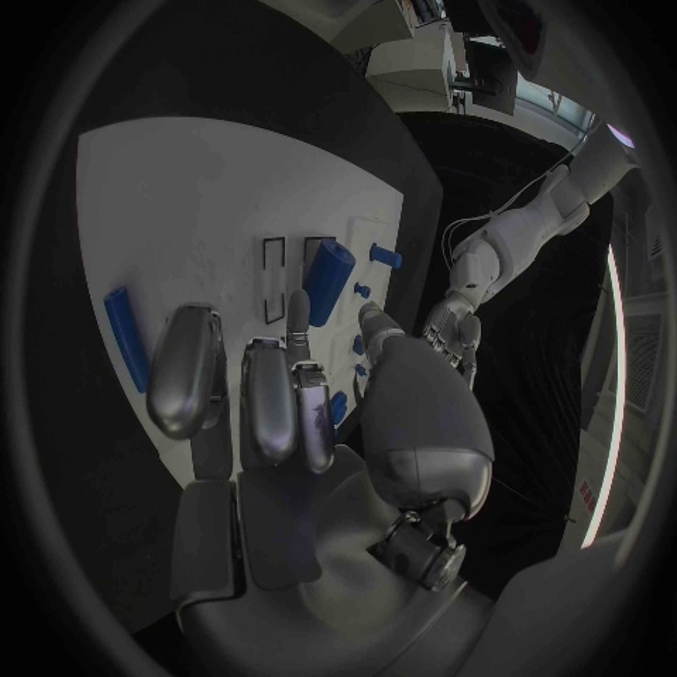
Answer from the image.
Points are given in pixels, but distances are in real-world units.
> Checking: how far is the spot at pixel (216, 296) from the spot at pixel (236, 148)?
3.3 inches
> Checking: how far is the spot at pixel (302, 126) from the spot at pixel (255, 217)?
3.1 inches
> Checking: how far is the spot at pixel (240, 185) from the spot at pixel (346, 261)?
3.7 inches
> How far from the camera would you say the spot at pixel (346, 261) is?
6.0 inches
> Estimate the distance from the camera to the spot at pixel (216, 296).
4.7 inches
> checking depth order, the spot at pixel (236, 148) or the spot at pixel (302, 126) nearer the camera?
the spot at pixel (236, 148)
